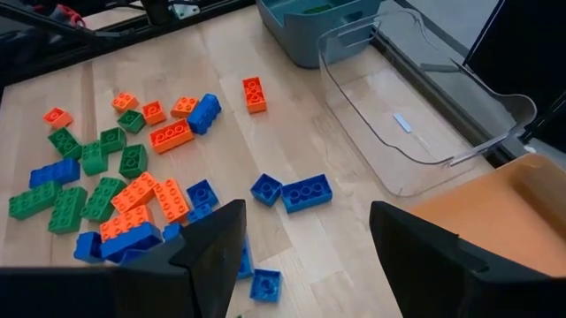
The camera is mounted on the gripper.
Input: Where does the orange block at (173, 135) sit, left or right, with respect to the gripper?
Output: left
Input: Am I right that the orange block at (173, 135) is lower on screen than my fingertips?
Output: no
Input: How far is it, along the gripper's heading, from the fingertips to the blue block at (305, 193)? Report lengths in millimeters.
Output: 256
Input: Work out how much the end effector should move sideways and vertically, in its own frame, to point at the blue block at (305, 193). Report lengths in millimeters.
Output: right: 17, then down: 124
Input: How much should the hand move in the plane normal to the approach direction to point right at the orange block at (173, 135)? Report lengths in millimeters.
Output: left: 188, then down: 68
